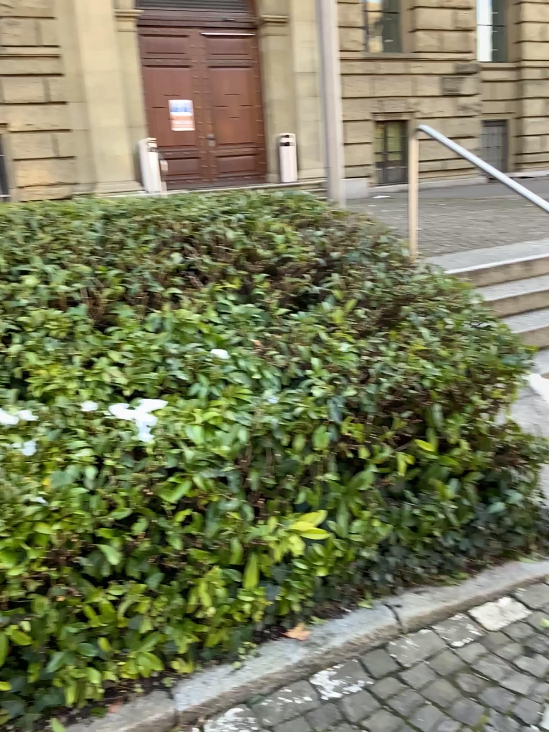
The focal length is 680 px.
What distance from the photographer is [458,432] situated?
256cm

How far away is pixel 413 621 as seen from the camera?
8.04ft

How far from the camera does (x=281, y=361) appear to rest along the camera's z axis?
8.31 ft

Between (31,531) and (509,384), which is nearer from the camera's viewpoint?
(31,531)

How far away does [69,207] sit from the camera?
3310 millimetres

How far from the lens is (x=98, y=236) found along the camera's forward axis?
3.02 metres

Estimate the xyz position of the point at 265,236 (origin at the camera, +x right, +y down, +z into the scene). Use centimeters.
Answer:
(-4, -62, 325)

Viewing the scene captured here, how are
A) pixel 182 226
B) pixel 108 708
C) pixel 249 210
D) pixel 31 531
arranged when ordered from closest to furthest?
pixel 31 531 < pixel 108 708 < pixel 182 226 < pixel 249 210

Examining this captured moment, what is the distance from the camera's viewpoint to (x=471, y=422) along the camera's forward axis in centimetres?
260

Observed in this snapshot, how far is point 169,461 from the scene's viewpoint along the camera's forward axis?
224 centimetres

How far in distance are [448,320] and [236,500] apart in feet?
3.96

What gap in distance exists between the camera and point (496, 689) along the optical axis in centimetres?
218

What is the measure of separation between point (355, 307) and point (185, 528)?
123 cm

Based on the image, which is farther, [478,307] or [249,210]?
[249,210]

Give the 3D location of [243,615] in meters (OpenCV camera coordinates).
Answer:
(-0.11, 0.85, 2.33)

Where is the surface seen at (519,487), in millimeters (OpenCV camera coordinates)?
(983, 485, 2736)

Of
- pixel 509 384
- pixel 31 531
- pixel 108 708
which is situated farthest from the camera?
pixel 509 384

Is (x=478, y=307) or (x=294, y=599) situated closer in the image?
(x=294, y=599)

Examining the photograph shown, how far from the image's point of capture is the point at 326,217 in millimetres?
3597

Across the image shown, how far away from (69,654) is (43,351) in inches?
38.4

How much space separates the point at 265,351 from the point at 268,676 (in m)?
1.11

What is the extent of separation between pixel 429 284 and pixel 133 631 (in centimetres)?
190

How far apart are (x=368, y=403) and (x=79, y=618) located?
1.18m
